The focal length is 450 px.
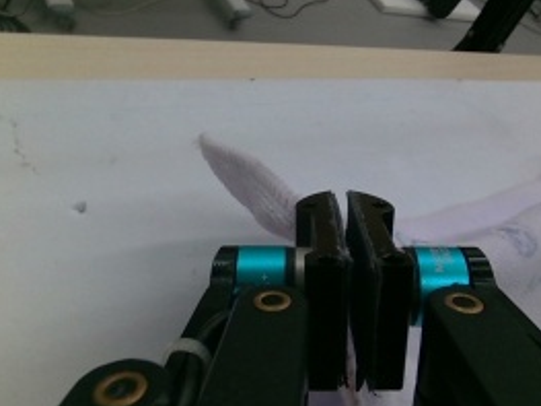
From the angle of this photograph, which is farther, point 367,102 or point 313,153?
point 367,102

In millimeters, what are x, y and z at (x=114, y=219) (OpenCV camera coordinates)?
(-71, 8, 207)

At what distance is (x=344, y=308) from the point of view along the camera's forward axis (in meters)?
0.080

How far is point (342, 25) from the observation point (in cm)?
184.0

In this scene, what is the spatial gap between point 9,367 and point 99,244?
0.190ft

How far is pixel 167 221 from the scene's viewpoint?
0.701 ft

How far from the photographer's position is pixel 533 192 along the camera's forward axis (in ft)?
0.978

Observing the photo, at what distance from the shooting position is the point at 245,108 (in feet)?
0.932

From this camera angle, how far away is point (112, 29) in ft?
4.575

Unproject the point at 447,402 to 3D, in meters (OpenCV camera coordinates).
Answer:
(0.028, 0.032, 0.068)

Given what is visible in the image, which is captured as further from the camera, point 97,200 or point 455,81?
point 455,81

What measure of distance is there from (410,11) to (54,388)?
2.275 metres

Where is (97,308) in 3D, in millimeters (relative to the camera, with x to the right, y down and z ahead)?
(-68, 41, 179)

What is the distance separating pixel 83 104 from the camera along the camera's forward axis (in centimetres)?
24.9

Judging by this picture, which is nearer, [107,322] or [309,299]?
[309,299]

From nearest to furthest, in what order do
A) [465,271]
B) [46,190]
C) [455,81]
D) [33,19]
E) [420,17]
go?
[465,271]
[46,190]
[455,81]
[33,19]
[420,17]

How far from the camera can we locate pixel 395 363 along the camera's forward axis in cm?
8.1

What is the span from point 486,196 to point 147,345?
0.233m

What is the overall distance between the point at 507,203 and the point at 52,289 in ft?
0.870

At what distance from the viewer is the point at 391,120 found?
1.052 ft

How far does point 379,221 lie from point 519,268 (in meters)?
0.144

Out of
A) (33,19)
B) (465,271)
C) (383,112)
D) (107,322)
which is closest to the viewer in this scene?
(465,271)

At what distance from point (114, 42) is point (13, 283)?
0.191 m
